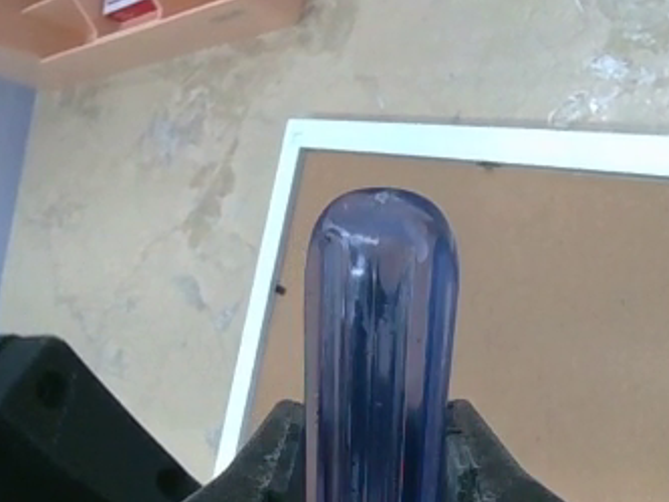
Looking through the camera, the spot at column 250, row 184 is about 51.9 centimeters away.
A straight line from the spot at column 617, row 130 to the screwdriver @ column 381, row 355 would be 25.9 centimeters long.
The z-distance from the camera to the spot at column 524, row 198 is 36.6 centimeters.
The screwdriver @ column 381, row 355 is at a depth of 12.0 centimeters.
Comparing the spot at column 85, row 392 with the spot at column 299, row 81, the object at greater depth is the spot at column 299, row 81.
The depth of the spot at column 275, row 375 is 47.4 centimeters.
Measured point to point, the spot at column 250, row 184 and the spot at column 85, row 392 are 34.5 centimeters apart.
Looking at the spot at column 617, row 130 and the spot at column 285, row 71, the one further back is the spot at column 285, row 71.
